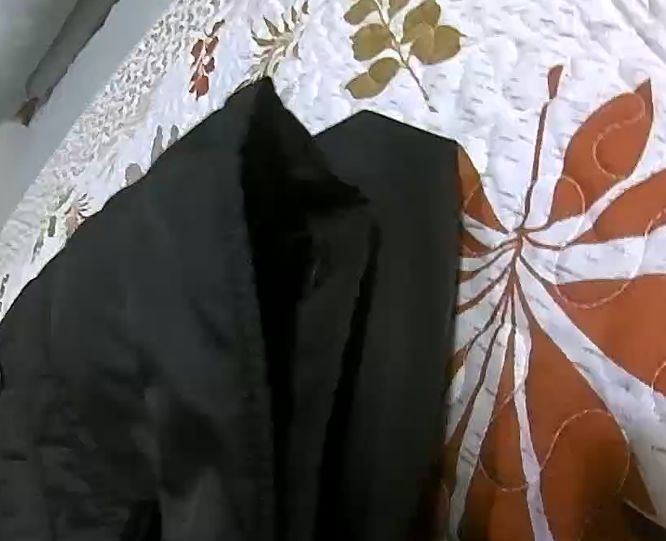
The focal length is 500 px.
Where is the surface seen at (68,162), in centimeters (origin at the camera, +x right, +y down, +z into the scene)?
(-39.0, -18.4, 67.9)

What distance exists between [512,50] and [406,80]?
46mm

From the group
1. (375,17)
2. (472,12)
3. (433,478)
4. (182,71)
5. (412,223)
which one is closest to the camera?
(433,478)

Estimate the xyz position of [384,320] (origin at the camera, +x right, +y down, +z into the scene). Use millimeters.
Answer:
(13, 13, 131)

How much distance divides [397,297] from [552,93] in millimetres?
82

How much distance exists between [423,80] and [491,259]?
81 mm

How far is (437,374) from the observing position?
0.126 metres

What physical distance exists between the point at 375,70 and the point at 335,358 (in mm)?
134

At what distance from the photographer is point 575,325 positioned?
0.112 metres

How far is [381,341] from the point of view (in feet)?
0.422

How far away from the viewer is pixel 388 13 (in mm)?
208

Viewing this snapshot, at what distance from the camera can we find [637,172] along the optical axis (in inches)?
4.41

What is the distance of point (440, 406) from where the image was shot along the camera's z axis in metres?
0.126

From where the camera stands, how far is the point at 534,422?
110 mm

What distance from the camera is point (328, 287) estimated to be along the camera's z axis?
131 millimetres

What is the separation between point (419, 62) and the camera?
18.3 cm

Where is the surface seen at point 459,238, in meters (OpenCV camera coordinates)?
(0.037, -0.011, 0.144)

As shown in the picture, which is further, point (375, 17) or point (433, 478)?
point (375, 17)

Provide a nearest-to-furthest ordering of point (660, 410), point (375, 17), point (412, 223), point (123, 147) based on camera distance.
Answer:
point (660, 410) < point (412, 223) < point (375, 17) < point (123, 147)

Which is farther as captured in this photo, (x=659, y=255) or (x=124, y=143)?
(x=124, y=143)

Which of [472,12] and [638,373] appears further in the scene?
[472,12]

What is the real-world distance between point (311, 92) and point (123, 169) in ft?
1.054

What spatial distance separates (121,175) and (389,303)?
432 millimetres
